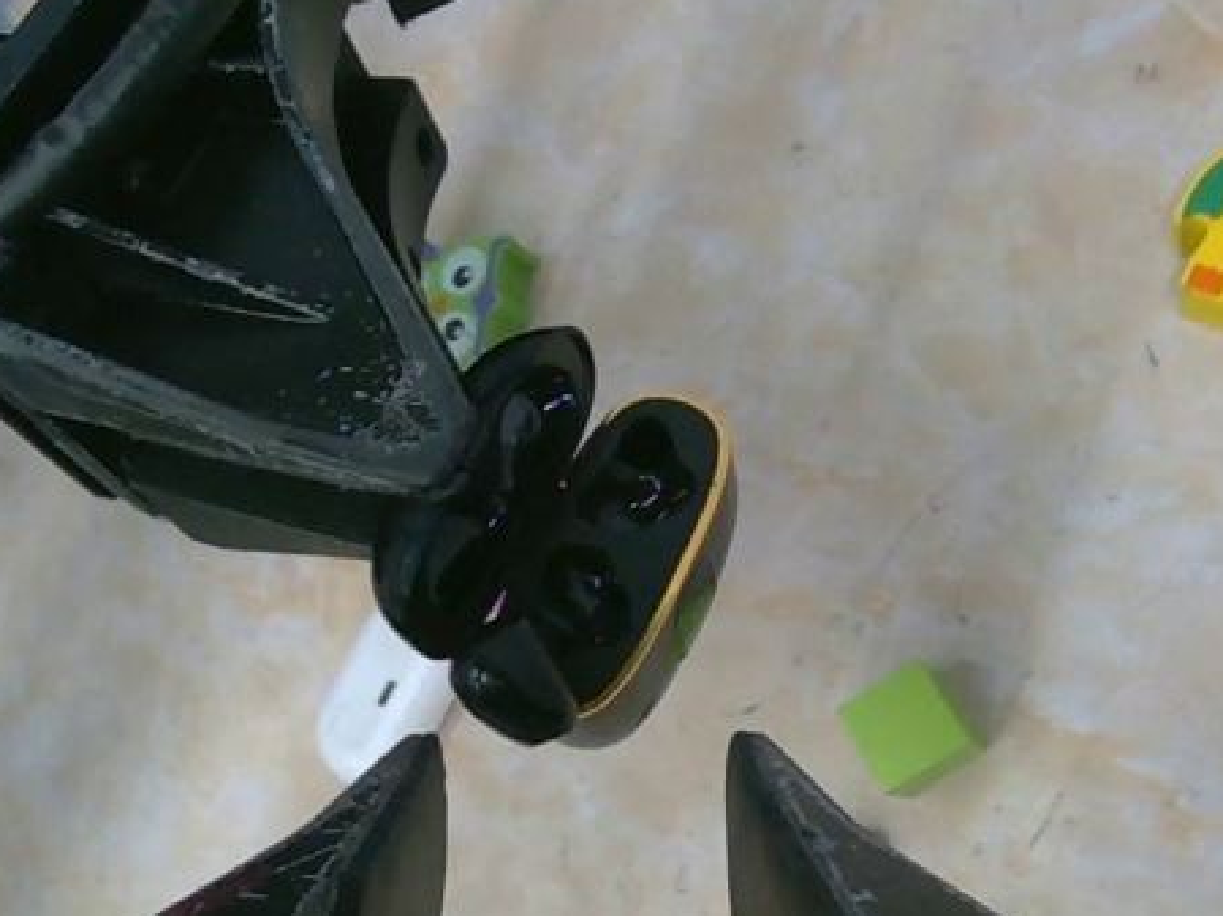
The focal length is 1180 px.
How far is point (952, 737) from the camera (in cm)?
28.7
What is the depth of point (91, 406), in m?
0.18
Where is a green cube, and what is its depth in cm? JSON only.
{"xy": [917, 746], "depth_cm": 29.1}
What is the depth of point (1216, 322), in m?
0.30
